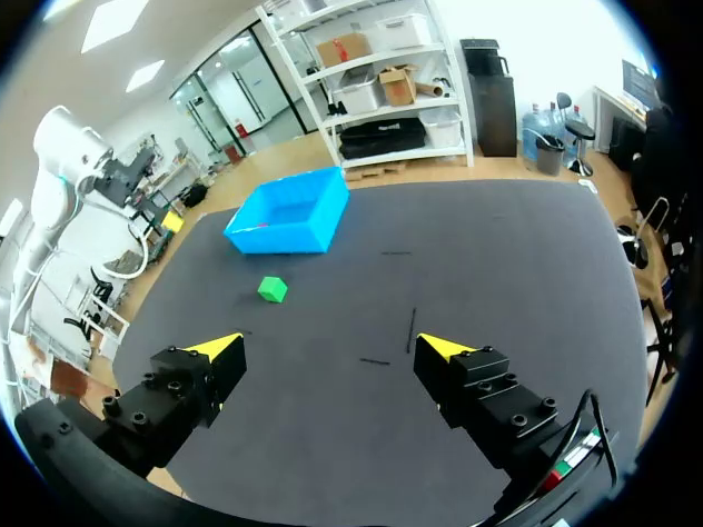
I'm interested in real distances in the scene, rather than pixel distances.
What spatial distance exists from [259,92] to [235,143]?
115.4 cm

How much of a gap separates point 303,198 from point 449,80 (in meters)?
1.707

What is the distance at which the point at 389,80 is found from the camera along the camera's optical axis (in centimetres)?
115.9

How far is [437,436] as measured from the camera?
180 mm

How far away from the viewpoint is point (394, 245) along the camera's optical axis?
0.363 m

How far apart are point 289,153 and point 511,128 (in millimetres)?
2702

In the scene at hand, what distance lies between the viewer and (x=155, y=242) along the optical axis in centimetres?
273.5

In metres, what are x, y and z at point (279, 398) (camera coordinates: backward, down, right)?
(-0.261, 0.177, -0.091)

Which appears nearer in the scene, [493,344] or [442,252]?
[493,344]

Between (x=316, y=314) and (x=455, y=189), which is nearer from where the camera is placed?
(x=316, y=314)

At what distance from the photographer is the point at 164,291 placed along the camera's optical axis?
0.530 meters

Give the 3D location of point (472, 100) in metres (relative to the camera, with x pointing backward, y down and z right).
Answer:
(-1.355, -1.277, 0.985)

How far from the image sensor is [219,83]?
2.707 metres

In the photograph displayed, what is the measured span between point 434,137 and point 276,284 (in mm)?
1650

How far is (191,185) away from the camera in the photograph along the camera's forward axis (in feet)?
11.432

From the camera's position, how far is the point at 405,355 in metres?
0.252

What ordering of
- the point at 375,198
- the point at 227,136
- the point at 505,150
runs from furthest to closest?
the point at 227,136
the point at 505,150
the point at 375,198

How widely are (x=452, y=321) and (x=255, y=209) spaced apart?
463mm

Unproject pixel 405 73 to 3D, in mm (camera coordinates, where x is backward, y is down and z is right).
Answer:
(-1112, -1202, 366)

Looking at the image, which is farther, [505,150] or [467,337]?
[505,150]

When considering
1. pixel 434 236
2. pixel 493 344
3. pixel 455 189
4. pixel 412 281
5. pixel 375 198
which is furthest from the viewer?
pixel 375 198

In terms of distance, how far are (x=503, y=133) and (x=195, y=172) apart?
4.784 m

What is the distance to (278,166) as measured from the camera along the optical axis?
272.3 cm
